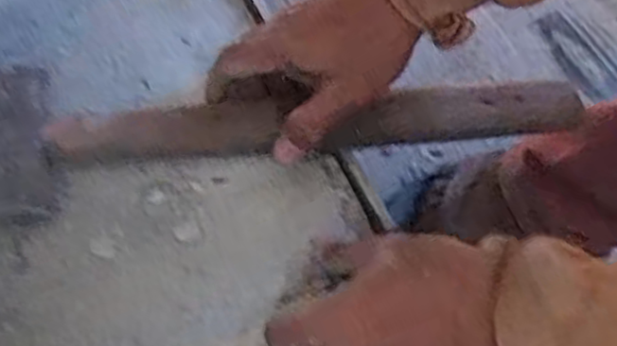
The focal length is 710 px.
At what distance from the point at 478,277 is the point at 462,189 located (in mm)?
294

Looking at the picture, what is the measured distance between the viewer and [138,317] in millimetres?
420

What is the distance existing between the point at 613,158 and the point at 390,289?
0.954 ft

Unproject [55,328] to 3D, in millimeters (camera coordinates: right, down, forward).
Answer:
(-149, 91, 410)

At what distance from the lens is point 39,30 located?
474 mm

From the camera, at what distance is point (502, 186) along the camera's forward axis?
60.7 cm

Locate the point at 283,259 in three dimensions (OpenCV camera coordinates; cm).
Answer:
(-1.6, 5.3, 44.0)

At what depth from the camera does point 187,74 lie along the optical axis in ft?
1.556

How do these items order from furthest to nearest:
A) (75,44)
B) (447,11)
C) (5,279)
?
(75,44) → (5,279) → (447,11)

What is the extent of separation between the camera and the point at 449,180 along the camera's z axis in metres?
0.636

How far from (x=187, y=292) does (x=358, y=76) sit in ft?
0.543

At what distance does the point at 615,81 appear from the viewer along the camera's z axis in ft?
3.224

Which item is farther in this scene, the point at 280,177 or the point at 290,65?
the point at 280,177

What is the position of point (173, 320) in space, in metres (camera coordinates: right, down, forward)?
(-0.081, 0.088, 0.424)

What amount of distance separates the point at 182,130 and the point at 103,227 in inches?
3.04

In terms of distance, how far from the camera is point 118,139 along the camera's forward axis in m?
0.433

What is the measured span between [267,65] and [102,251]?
0.501ft

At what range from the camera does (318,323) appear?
0.371 metres

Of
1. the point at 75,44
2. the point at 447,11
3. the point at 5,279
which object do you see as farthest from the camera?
the point at 75,44

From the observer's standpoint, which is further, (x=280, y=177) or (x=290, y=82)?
(x=280, y=177)

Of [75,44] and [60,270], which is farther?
[75,44]

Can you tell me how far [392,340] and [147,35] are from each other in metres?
0.269

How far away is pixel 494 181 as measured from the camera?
0.615 meters
